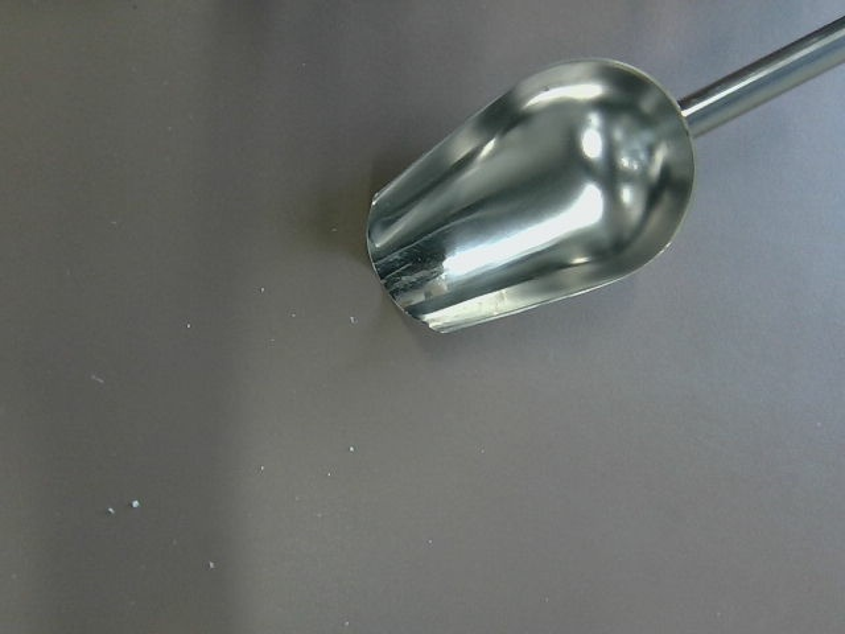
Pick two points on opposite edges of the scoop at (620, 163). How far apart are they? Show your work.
Actual size ≈ 8.9 cm
Edges: (552, 68), (672, 234)
Size in the image = √((672 - 552)² + (234 - 68)²) = 205 px
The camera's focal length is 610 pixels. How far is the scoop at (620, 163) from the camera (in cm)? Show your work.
Depth = focal length · actual size / size in the image = 610 · 8.9 / 205 = 26.5 cm
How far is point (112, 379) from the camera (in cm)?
27.8
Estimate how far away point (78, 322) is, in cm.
27.5
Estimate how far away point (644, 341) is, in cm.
31.3
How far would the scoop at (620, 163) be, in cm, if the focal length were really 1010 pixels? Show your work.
Depth = focal length · actual size / size in the image = 1010 · 8.9 / 205 = 43.8 cm
